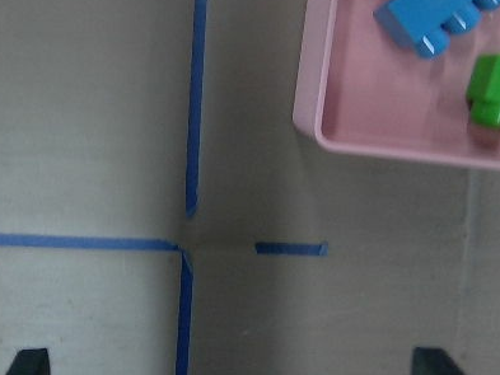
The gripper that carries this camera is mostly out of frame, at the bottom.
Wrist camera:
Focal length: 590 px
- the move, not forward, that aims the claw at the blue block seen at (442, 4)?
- 17.9 cm to the right, 13.2 cm up
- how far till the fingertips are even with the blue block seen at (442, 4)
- 30.9 cm
